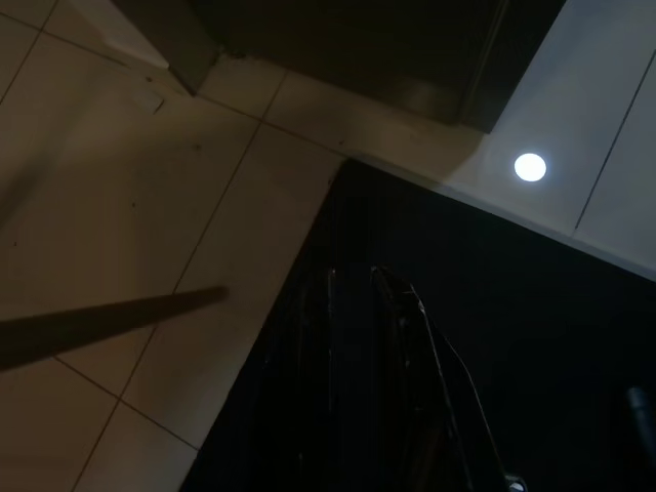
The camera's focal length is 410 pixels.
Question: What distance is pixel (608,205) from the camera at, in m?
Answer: Its depth is about 0.716m.

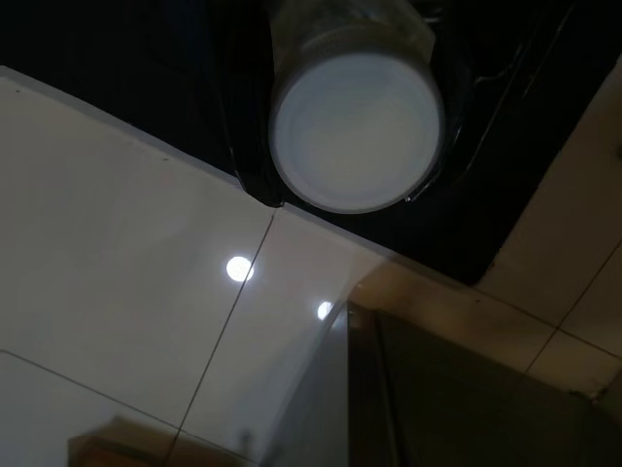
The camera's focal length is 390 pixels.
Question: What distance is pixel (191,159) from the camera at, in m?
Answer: Its depth is about 0.771m.

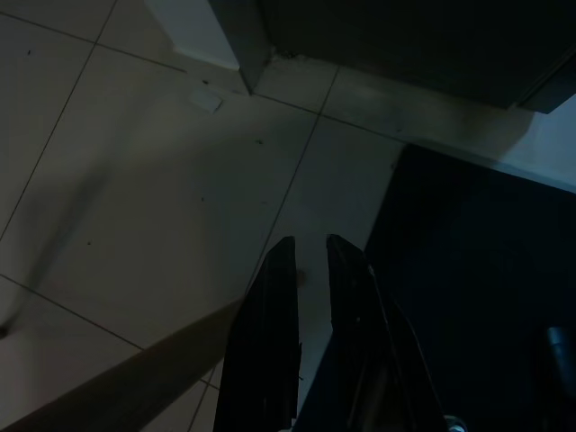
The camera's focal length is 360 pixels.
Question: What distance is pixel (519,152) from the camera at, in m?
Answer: Its depth is about 0.740m.

